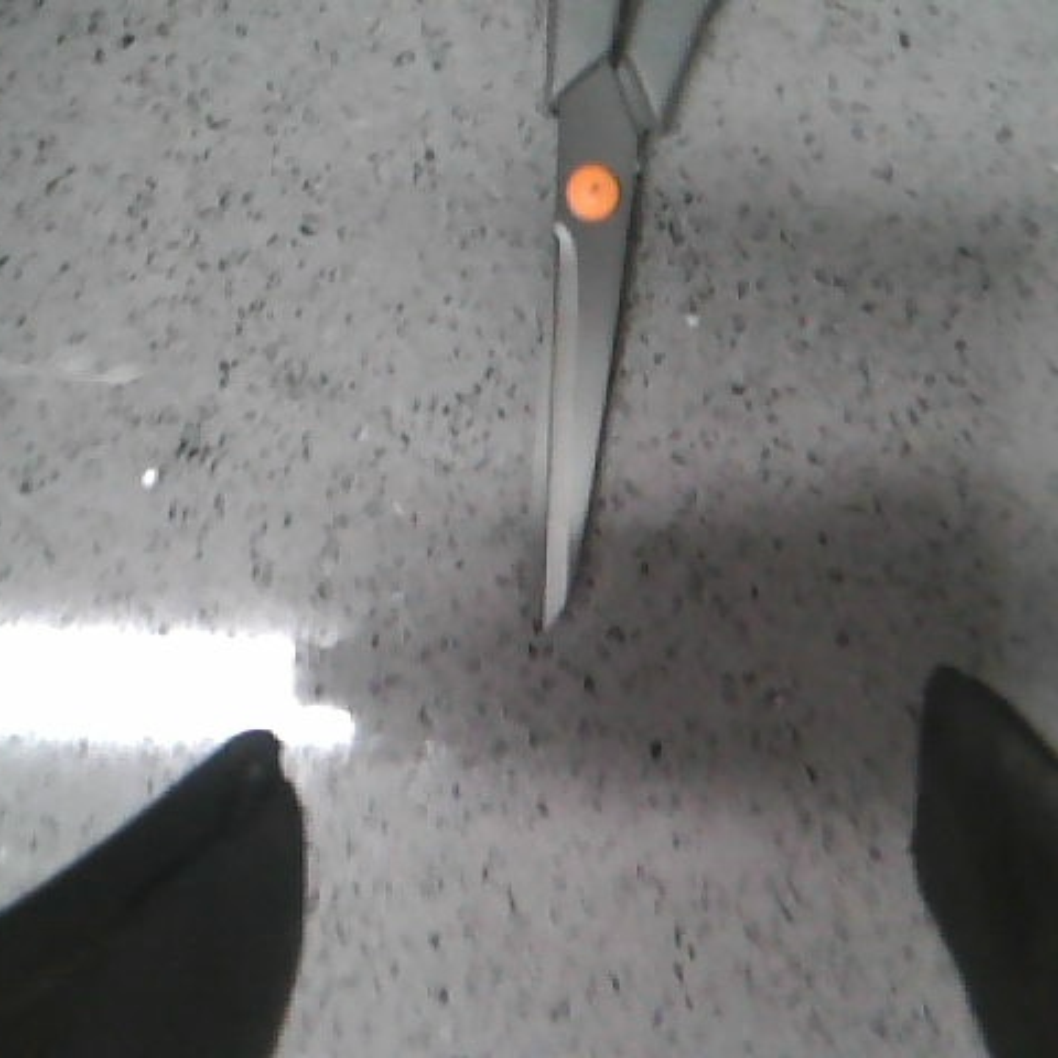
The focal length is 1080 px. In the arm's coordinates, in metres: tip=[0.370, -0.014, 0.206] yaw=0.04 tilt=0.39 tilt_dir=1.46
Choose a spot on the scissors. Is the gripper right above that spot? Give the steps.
Scissors: at (618, 56)
Spot straight below the gripper: (589, 682)
Gap right in the image ≈ 0.008 m
Gap up in the image ≈ 0.120 m
Image right, in the arm's axes = (cos(yaw), sin(yaw)) = (cos(0.04), sin(0.04)) = (0.999, 0.040)
Image up, in the arm's axes = (-sin(yaw), cos(yaw)) = (-0.040, 0.999)
Move = gap right × image right + gap up × image up = 0.008 × (0.999, 0.040) + 0.120 × (-0.040, 0.999) = (0.003, 0.120) m
Goal = tip + move = (0.370, -0.014) + (0.003, 0.120) = (0.373, 0.106) m
Length of the move = √(0.003² + 0.120²) = 0.120 m
Lined up (within 0.02 m)? 0.120 ≥ 0.02, so no
